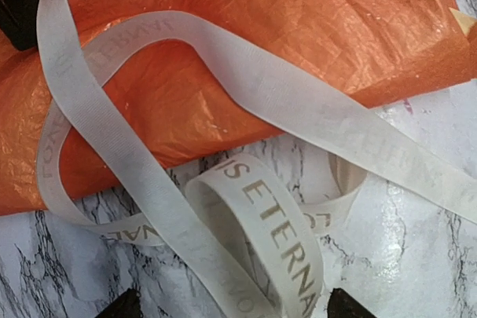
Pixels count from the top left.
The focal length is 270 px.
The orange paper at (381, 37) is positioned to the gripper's right.
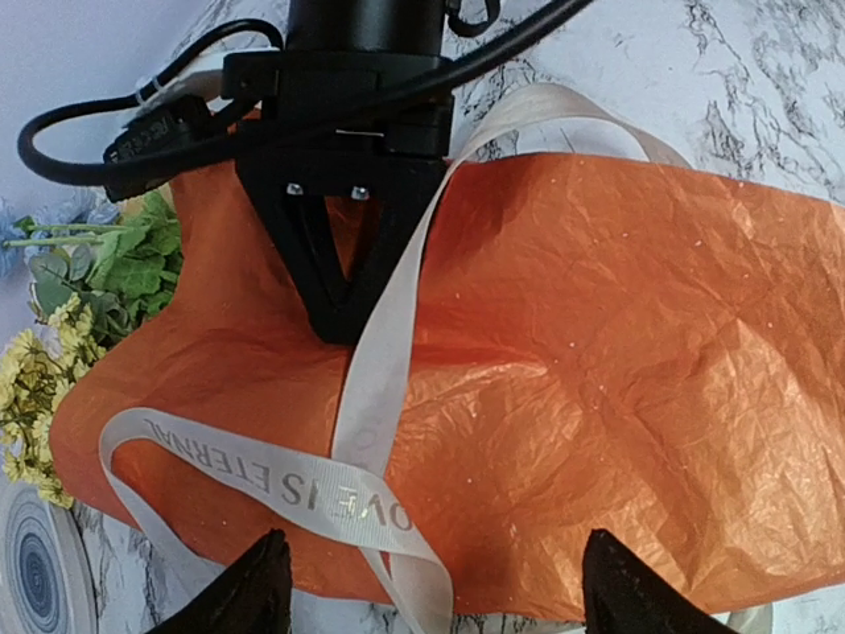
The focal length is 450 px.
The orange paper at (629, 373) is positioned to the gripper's right.
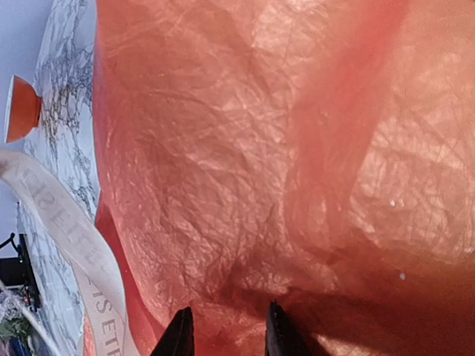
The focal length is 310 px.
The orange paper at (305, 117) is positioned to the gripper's right.
